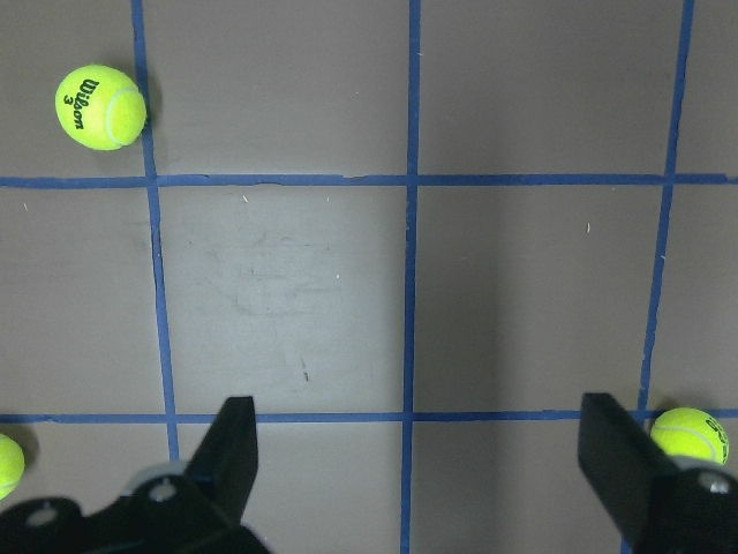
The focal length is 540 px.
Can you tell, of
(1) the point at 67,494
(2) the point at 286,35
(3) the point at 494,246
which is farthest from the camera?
(1) the point at 67,494

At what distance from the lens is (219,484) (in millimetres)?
113

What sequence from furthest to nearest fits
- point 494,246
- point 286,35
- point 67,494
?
point 67,494
point 494,246
point 286,35

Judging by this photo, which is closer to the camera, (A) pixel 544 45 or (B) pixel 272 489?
(A) pixel 544 45

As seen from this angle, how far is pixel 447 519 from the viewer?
57.2 cm

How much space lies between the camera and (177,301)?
1.691 ft

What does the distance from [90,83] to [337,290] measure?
26.5 centimetres

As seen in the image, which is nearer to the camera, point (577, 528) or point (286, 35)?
point (286, 35)

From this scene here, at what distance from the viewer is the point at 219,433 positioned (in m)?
0.12

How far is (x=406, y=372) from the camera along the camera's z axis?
53.5cm

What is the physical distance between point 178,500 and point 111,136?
0.41m

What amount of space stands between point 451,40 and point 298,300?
0.27 meters

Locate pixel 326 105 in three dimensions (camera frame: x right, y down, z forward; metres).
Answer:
(-0.046, -0.150, 0.479)

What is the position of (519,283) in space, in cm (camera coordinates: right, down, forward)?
(13.5, 0.8, 51.8)

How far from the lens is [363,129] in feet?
1.59

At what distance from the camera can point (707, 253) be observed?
0.52m

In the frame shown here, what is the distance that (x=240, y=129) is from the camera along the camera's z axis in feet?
1.58

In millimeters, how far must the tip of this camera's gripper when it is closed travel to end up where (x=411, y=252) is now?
356

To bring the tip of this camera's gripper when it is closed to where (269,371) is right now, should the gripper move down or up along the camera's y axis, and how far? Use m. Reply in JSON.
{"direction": "down", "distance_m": 0.056}

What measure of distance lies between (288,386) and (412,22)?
35.6cm

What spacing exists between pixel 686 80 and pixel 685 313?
21.8cm

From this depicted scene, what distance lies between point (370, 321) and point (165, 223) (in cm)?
21.2

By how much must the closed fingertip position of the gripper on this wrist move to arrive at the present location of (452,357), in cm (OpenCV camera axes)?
(6.2, 4.3, 37.4)

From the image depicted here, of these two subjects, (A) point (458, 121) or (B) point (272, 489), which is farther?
(B) point (272, 489)

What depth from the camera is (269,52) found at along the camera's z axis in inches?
18.44

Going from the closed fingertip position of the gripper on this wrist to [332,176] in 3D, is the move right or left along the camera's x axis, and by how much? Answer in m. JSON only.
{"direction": "left", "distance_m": 0.053}

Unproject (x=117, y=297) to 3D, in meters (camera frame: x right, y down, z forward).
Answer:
(-0.249, 0.021, 0.513)
